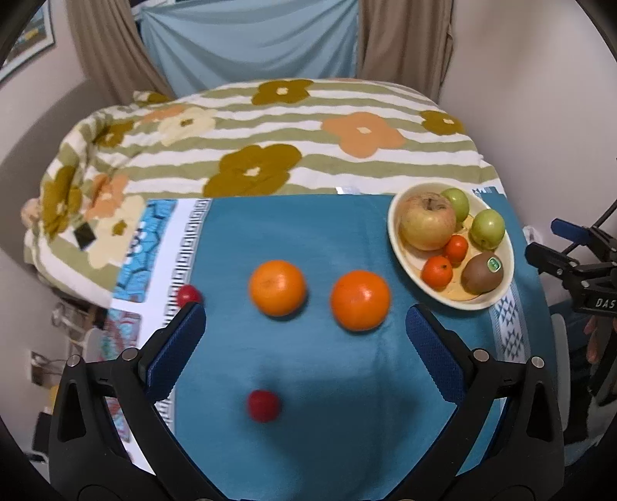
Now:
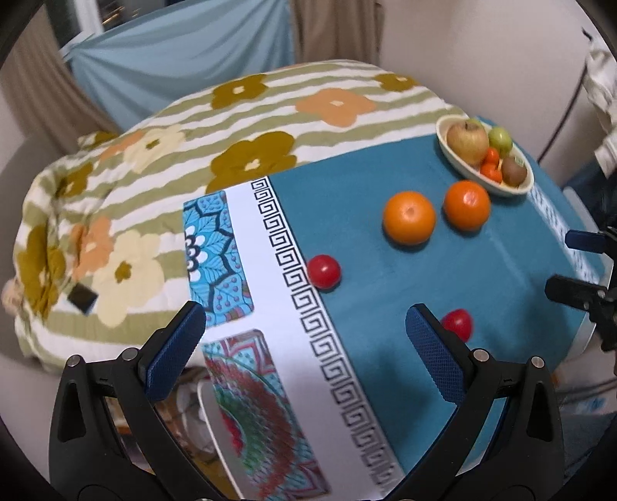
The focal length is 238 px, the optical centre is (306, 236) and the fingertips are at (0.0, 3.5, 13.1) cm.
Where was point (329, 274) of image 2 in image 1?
[185, 303]
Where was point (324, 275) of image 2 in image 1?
[183, 301]
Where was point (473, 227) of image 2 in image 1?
[349, 328]
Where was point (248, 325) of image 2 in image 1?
[137, 309]
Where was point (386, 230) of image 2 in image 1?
[251, 290]
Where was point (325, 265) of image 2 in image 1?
[188, 294]
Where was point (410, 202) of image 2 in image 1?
[274, 274]
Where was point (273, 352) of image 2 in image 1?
[140, 334]
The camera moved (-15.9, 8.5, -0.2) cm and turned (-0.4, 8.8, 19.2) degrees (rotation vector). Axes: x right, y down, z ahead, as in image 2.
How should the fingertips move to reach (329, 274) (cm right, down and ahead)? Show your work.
In image 1: (185, 303)
Lens distortion: too large to triangulate
Depth ≈ 21.4 cm
Right of the camera = (x - centre x) · depth / focal length = (329 - 306) · 21.4 / 238 = 2.1 cm
Down from the camera = (y - centre y) · depth / focal length = (274 - 236) · 21.4 / 238 = 3.4 cm
From the fingertips = (right, down, depth) - fingertips = (2.1, 3.4, 21.4) - (0.0, 3.5, 13.1) = (2.1, -0.1, 8.3) cm
Is that point where the fingertips would close? no
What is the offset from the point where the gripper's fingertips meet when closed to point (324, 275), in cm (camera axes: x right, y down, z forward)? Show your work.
In image 1: (183, 301)
Lens distortion: too large to triangulate
Depth ≈ 21.3 cm
Right of the camera = (x - centre x) · depth / focal length = (324 - 306) · 21.3 / 238 = 1.6 cm
Down from the camera = (y - centre y) · depth / focal length = (275 - 236) · 21.3 / 238 = 3.5 cm
From the fingertips = (right, down, depth) - fingertips = (1.6, 3.5, 21.3) - (0.0, 3.5, 13.1) = (1.6, 0.0, 8.2) cm
Is that point where the fingertips would close? no
